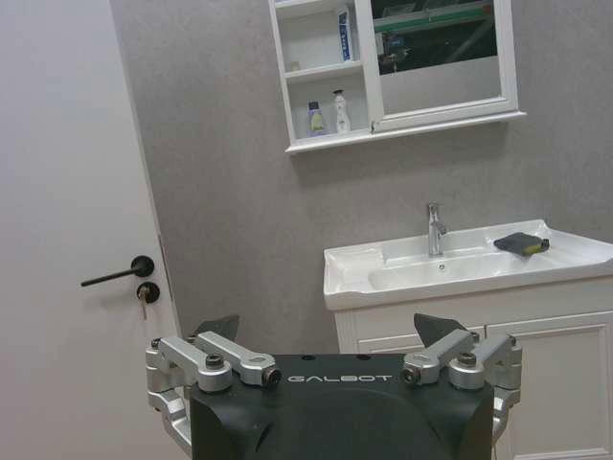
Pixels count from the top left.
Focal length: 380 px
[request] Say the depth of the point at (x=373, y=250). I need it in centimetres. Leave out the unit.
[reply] 82.1
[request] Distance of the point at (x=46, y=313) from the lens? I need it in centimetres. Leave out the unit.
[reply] 63.6
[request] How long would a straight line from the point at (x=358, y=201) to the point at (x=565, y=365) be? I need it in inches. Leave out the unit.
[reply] 18.1
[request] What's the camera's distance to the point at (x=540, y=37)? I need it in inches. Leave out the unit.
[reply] 25.6
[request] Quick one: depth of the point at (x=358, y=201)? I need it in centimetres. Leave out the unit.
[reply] 54.0
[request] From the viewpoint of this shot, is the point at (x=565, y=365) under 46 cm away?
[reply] No.
